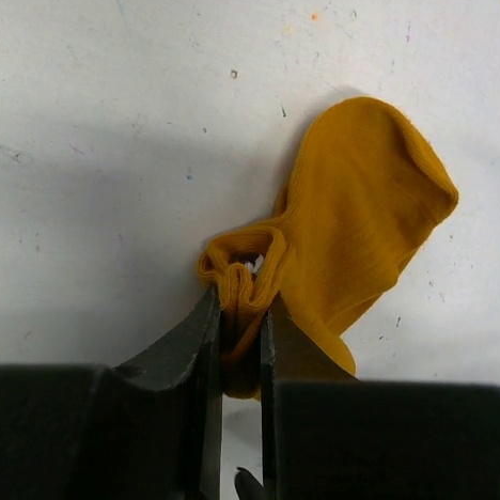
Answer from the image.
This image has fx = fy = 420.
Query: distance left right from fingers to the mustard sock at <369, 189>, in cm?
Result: 5.0 cm right
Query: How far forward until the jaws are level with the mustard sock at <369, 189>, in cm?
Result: 5.2 cm
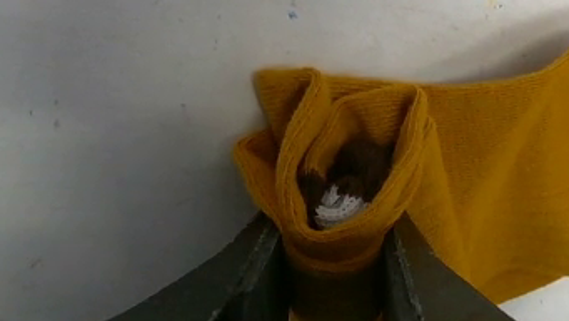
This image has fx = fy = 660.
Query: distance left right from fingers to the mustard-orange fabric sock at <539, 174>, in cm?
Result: 5.8 cm right
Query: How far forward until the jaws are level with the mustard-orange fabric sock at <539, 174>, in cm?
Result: 3.6 cm
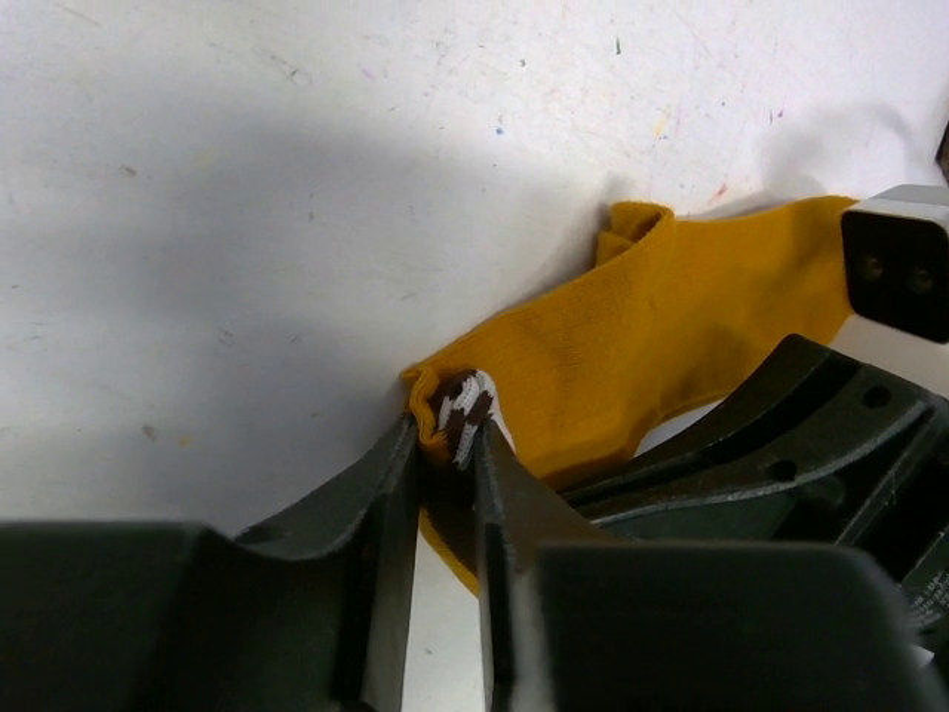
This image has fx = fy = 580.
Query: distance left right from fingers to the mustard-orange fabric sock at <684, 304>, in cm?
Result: 8.2 cm right
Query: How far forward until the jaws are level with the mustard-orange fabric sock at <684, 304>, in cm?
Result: 7.0 cm
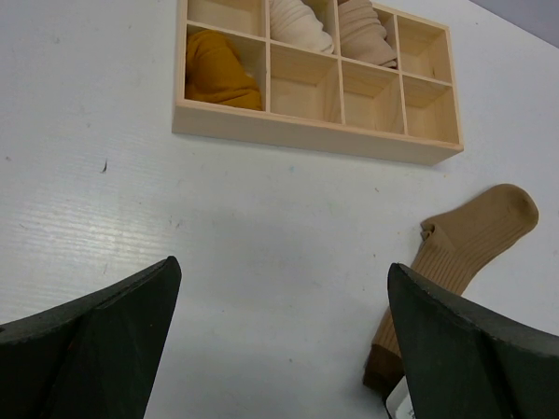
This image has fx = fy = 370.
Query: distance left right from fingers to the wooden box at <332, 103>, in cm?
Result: 3.9 cm right
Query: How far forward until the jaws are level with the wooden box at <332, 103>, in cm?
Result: 25.5 cm
